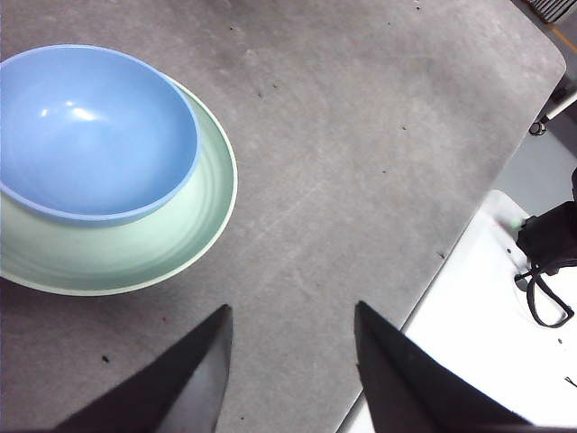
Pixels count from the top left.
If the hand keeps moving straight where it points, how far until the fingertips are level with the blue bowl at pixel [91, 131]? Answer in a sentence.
The forward offset of the blue bowl at pixel [91, 131] from the gripper's fingertips along the gripper's axis is 19.2 centimetres.
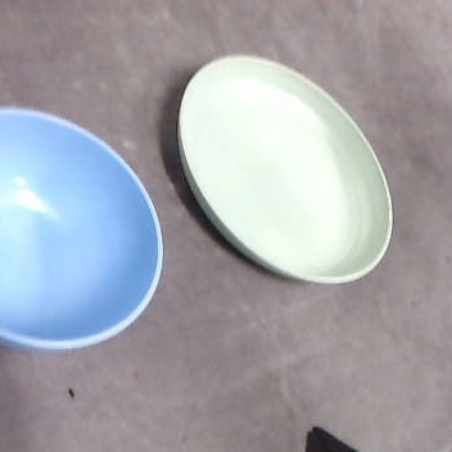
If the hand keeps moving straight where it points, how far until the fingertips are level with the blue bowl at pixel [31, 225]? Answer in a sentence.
The forward offset of the blue bowl at pixel [31, 225] from the gripper's fingertips along the gripper's axis is 23.9 centimetres.
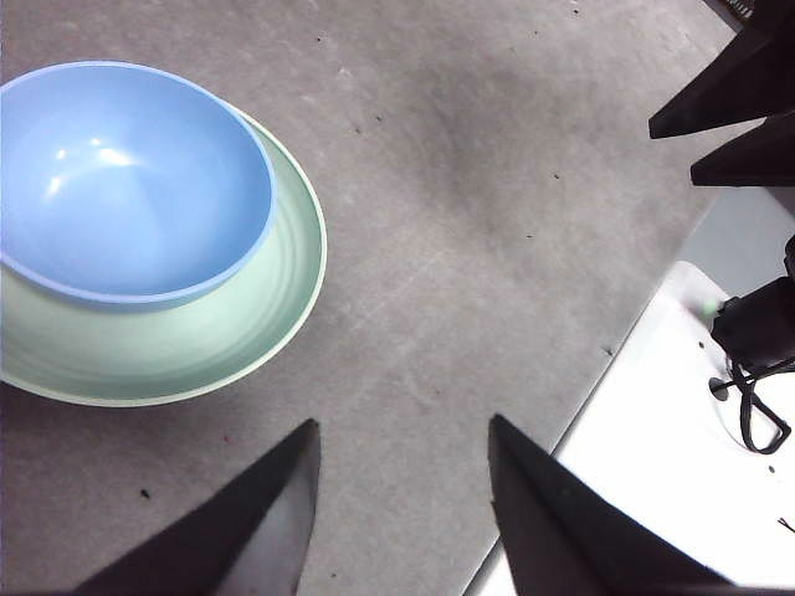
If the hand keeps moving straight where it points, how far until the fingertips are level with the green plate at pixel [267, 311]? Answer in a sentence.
The forward offset of the green plate at pixel [267, 311] from the gripper's fingertips along the gripper's axis is 17.4 centimetres.
